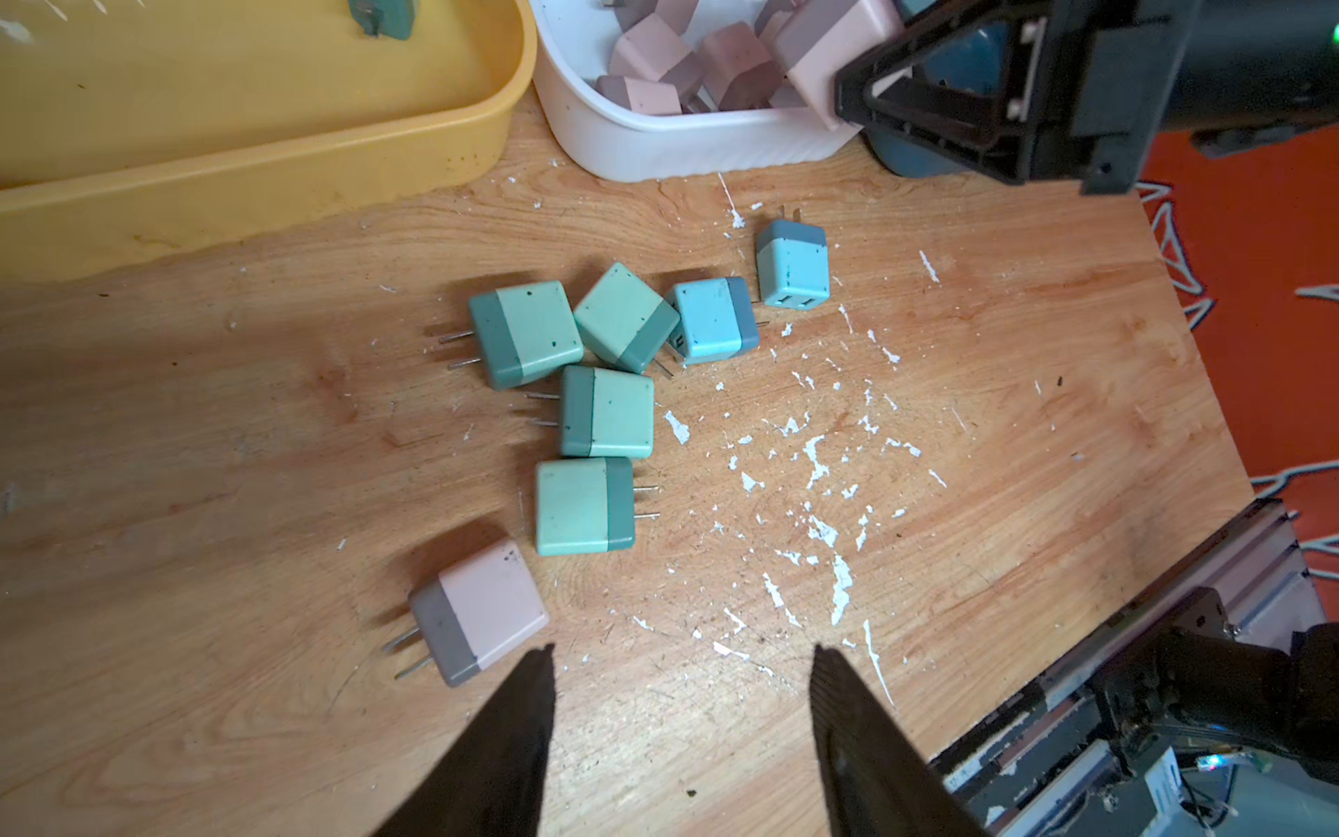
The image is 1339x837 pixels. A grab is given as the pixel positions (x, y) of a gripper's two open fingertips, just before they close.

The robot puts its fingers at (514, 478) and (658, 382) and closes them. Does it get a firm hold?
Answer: Yes

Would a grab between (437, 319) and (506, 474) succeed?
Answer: No

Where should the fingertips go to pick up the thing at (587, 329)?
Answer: [[527, 438], [658, 389]]

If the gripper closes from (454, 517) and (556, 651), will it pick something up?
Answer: Yes

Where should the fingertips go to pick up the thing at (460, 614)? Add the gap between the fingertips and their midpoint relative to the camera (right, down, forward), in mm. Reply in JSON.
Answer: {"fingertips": [[395, 601], [561, 590]], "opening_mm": 70, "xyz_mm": [-88, 81, 212]}

